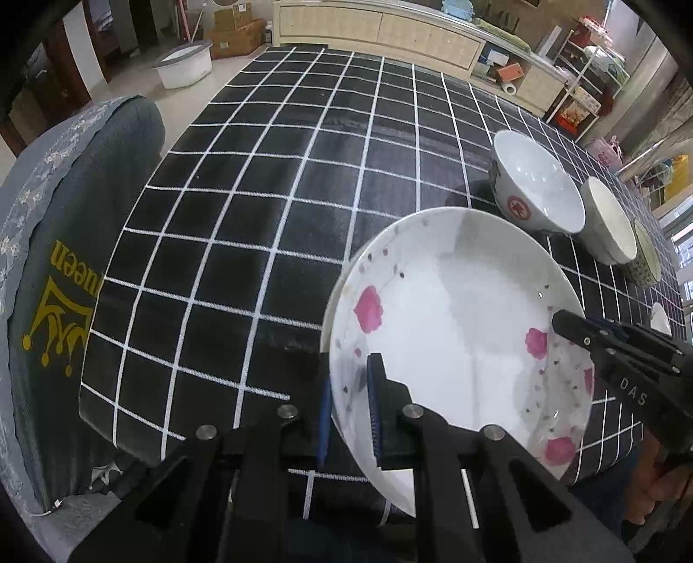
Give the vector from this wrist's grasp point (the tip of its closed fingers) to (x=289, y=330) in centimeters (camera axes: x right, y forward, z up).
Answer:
(-4.0, 3.9, 1.0)

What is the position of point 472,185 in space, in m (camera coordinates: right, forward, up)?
(0.123, 0.236, 0.107)

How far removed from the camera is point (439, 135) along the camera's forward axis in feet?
0.848

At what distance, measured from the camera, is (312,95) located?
0.848 feet

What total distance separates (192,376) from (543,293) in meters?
0.260

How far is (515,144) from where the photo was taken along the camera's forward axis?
20.3 centimetres

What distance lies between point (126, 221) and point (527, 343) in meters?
0.356

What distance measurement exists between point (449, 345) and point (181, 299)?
0.186 m

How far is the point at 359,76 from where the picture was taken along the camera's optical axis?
0.289 m

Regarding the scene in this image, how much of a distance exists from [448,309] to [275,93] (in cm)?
31.4

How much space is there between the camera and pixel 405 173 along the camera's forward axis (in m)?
0.228

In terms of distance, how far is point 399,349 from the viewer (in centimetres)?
14.6

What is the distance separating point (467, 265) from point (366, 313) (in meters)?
0.086

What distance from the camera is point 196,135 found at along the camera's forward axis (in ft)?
0.719

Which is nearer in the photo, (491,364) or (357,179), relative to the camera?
(491,364)

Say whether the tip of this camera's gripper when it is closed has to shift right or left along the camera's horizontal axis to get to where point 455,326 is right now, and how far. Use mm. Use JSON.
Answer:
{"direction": "right", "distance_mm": 68}

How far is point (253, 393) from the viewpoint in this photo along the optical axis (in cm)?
15.3

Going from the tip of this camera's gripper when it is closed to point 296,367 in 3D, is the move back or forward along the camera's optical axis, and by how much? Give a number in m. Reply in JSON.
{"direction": "forward", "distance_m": 0.032}

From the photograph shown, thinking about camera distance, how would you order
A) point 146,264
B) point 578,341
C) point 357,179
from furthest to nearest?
point 357,179
point 146,264
point 578,341

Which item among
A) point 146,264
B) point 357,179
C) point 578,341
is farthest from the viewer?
point 357,179

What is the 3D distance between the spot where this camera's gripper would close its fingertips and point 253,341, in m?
0.072

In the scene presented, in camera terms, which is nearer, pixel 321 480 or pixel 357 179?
pixel 321 480

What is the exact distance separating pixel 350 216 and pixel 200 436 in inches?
7.08

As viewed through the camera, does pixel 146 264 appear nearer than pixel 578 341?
No

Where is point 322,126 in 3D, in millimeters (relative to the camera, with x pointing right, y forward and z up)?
(-29, 238, 171)

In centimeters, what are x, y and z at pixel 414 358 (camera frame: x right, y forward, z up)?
(3.6, 14.7, -3.8)

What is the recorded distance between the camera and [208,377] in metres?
0.152
